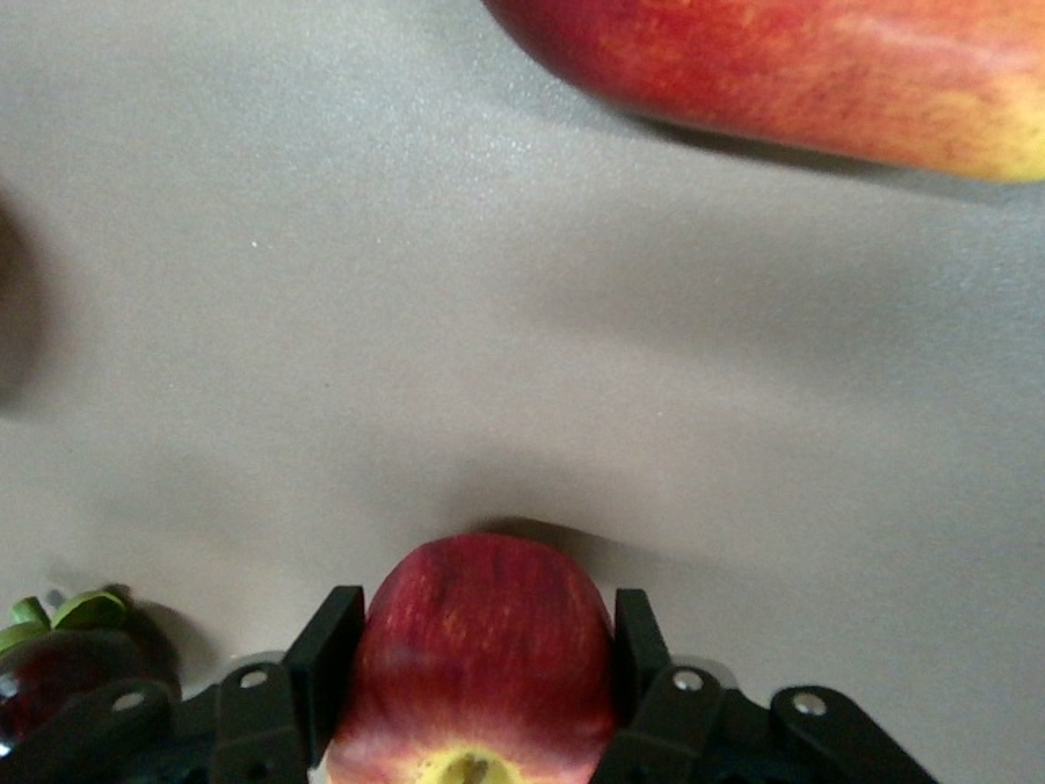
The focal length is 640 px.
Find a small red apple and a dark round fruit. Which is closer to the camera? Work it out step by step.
Small red apple: at (472, 662), depth ≈ 12.4 cm
Dark round fruit: at (49, 678), depth ≈ 18.5 cm
Compare the depths: 12.4 < 18.5
Closer to the camera: small red apple
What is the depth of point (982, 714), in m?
0.17
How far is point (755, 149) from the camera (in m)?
0.14
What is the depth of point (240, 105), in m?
0.16
